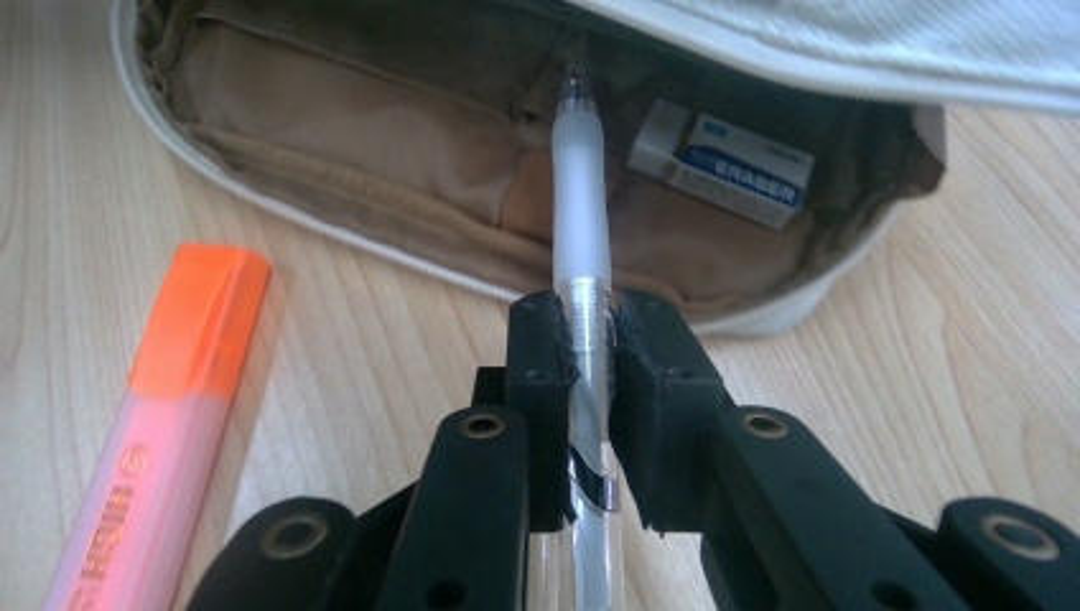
Q: how long is the eraser near (727, 164)
(in cm) Format: JSON
A: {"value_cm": 4.2}
Q: Please work out how wide the eraser near (727, 164) is. (in cm) Format: JSON
A: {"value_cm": 1.9}
Q: Distance from camera: which is greater, the highlighter near (166, 421) or the pen near (579, 189)? Format: JSON
A: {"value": "highlighter"}
